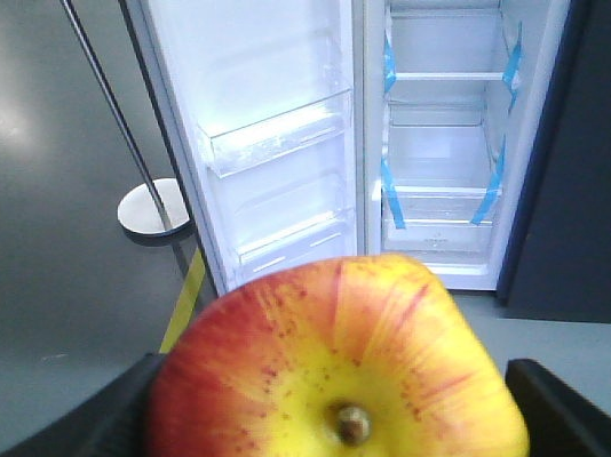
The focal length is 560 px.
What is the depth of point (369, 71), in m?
1.077
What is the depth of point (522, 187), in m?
1.294
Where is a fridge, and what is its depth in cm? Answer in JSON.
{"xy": [333, 128], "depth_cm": 104.2}
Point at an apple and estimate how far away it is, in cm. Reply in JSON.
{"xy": [333, 410], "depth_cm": 10.1}
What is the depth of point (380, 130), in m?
1.302
